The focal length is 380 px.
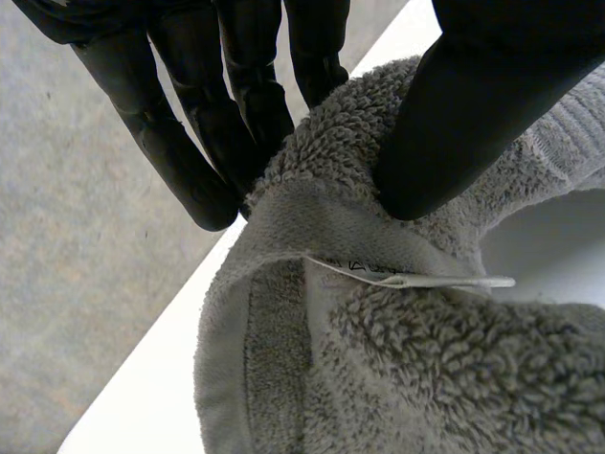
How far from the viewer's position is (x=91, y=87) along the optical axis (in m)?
0.501

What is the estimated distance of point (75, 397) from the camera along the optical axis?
1.814 ft

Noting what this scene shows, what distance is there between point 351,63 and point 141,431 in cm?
70.7

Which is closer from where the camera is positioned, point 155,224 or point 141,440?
point 141,440

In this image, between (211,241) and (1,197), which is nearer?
(1,197)

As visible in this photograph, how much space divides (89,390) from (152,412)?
188 millimetres

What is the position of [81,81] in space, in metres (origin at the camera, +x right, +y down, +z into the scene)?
(-0.291, -0.191, 0.494)

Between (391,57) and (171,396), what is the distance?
0.619 meters

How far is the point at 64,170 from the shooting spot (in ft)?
1.661

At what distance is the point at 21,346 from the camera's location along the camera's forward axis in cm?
50.9

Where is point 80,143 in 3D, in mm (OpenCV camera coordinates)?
(-302, -114, 510)

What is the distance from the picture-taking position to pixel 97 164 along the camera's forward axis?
52.5 centimetres

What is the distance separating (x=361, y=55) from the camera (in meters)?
0.760

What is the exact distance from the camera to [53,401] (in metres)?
0.539

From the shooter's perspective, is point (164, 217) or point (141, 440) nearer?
point (141, 440)

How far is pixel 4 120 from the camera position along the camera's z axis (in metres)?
0.464

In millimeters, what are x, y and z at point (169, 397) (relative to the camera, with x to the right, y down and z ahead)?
(-156, 201, 440)

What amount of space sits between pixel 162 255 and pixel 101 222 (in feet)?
0.330

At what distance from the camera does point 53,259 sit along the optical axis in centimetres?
51.4

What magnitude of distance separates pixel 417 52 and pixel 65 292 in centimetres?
63.8

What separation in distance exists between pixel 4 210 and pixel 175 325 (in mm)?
265
